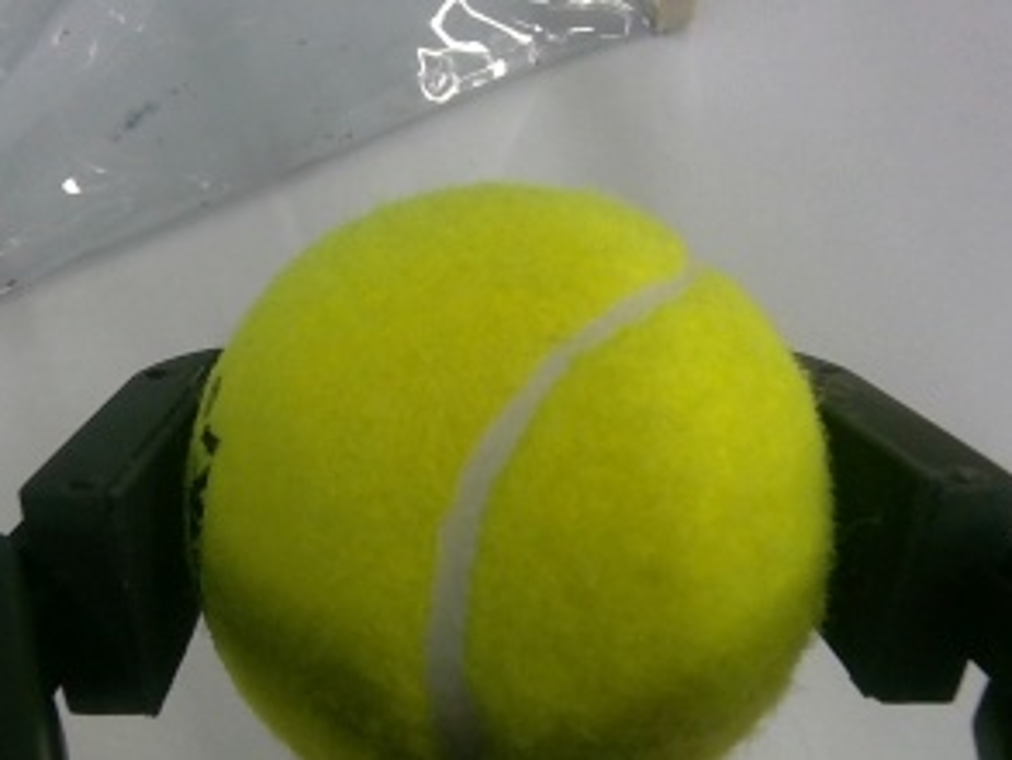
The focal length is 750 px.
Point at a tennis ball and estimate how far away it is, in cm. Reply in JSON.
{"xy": [509, 471], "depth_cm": 6.2}
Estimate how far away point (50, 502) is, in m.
0.070
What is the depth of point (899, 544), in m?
0.075
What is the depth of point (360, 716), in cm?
6.5
